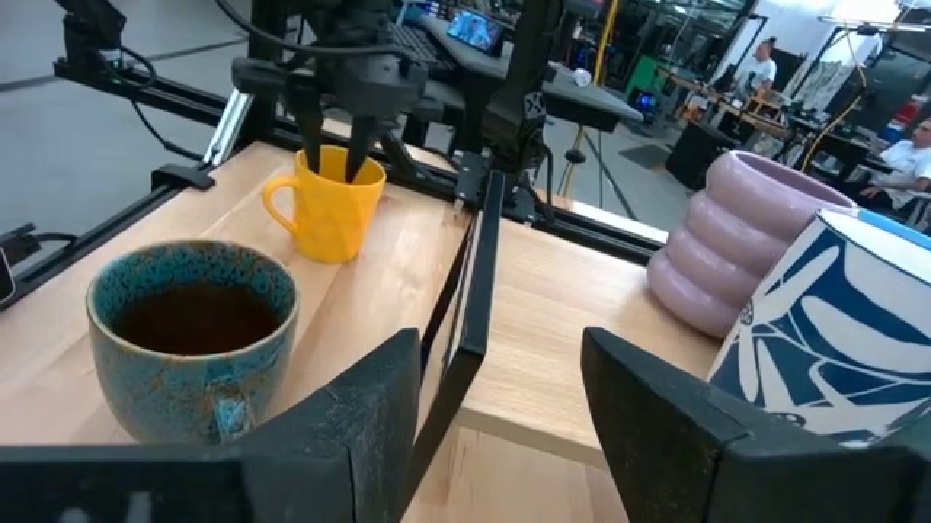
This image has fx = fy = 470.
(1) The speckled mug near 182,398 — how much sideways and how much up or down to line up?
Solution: Left by 14.5cm; down by 8.4cm.
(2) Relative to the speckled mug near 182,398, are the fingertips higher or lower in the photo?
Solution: Higher.
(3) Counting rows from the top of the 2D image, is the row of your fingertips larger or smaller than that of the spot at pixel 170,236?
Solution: Larger.
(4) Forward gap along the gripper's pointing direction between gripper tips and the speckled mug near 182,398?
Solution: Approximately 9.2cm.
